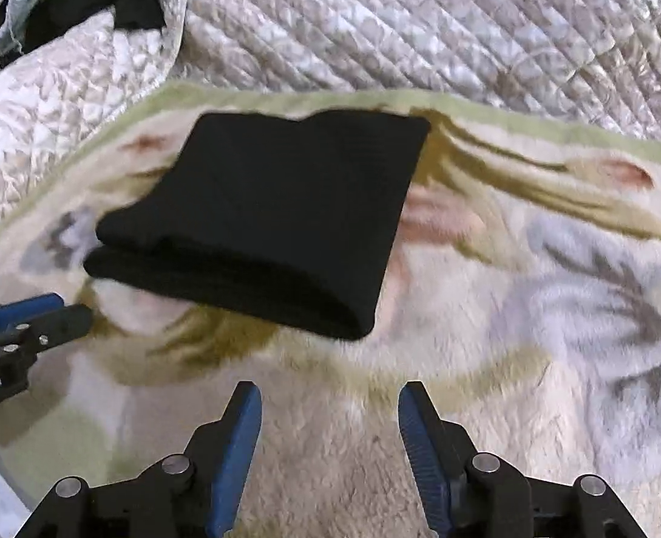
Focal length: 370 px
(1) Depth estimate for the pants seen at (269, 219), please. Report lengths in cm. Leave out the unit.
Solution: 17.9
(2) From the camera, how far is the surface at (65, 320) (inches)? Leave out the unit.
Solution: 6.2
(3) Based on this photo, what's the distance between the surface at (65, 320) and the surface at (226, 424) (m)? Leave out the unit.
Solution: 0.132
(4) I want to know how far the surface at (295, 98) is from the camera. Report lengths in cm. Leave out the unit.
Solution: 43.1
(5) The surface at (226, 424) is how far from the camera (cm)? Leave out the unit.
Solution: 8.8
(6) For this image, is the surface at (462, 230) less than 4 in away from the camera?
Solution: no
